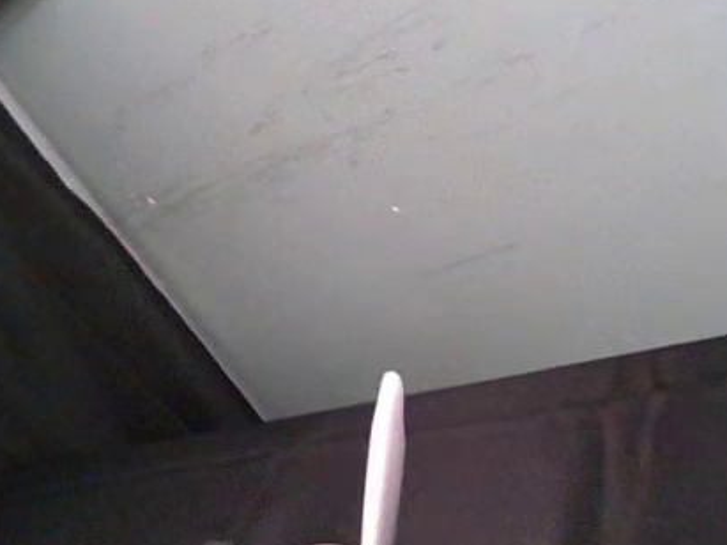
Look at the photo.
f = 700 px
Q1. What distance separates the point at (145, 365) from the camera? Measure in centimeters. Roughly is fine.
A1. 102

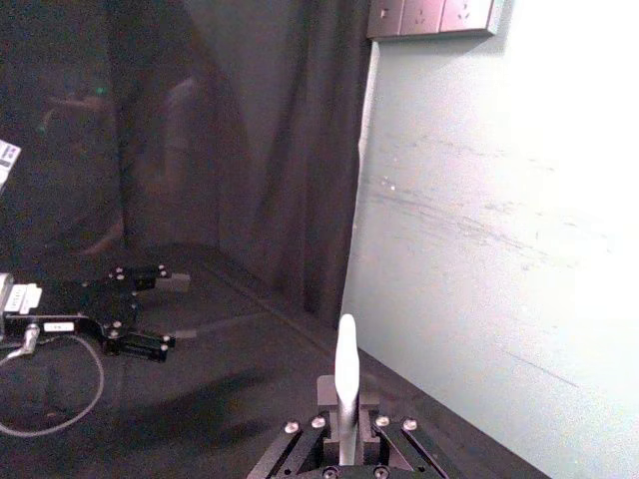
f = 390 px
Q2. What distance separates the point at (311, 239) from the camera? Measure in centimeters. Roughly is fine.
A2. 94

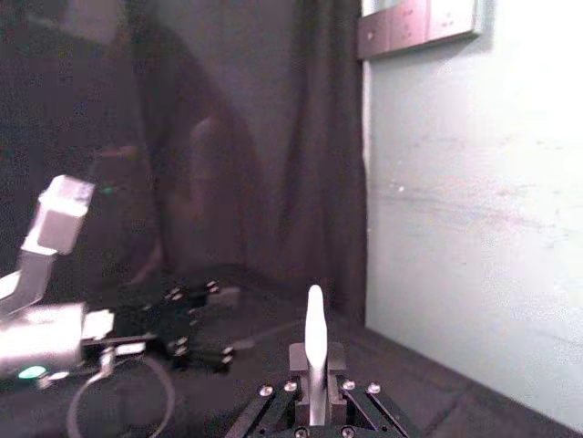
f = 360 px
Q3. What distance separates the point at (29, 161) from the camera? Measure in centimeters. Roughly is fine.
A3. 65

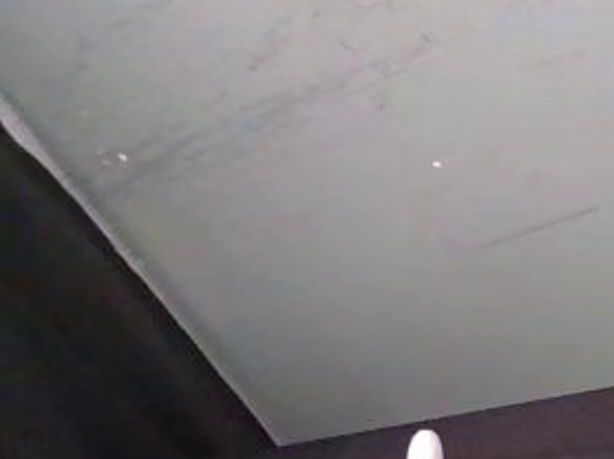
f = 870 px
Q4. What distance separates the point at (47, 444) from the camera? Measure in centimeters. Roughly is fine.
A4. 99

